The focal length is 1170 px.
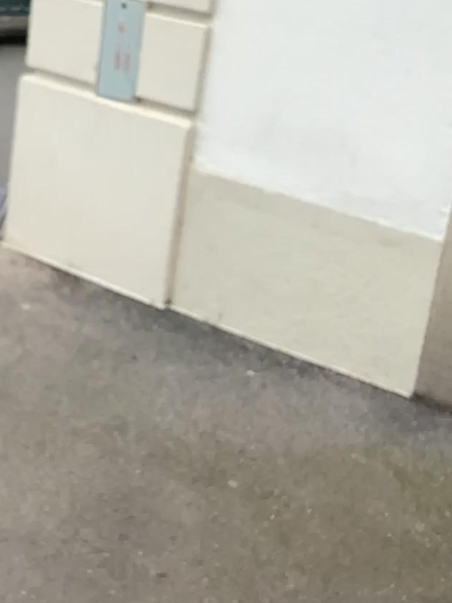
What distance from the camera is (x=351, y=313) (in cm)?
311

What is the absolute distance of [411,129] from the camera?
2914 mm

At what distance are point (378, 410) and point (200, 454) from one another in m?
0.56

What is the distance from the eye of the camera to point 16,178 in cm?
362

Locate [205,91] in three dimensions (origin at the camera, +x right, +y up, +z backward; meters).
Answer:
(-0.06, 0.58, -3.21)

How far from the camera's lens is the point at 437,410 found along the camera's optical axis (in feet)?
9.91

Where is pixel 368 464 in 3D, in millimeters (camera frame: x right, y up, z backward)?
(318, -368, -2708)

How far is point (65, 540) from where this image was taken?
226cm

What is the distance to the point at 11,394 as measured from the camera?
9.07 ft

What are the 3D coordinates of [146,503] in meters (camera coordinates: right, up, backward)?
(-0.16, -0.41, -2.42)

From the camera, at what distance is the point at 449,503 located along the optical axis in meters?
2.60

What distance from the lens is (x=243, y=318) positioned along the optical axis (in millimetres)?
3300

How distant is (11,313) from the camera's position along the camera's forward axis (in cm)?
321
